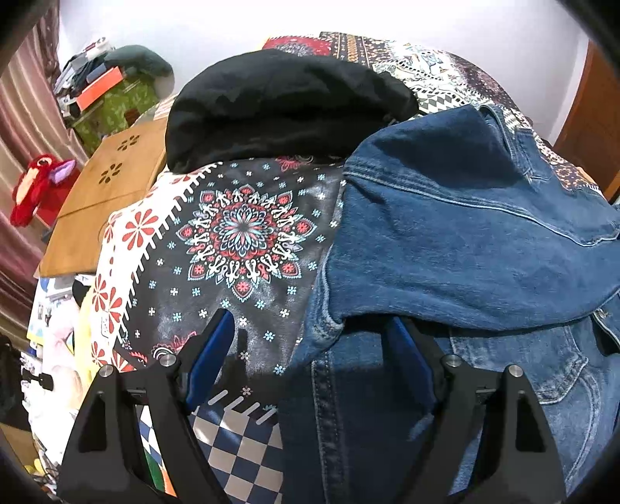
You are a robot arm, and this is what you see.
Let me know how far beyond the point at <296, 189> the point at <145, 179> sits along the viewing direction.
Answer:
183 millimeters
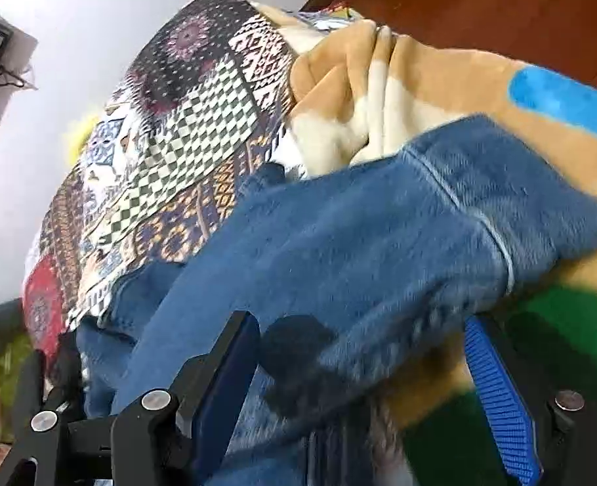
Let me know how far beyond the point at <512, 414> the point at <462, 192> sits along the viewing direction.
Answer:
57 millimeters
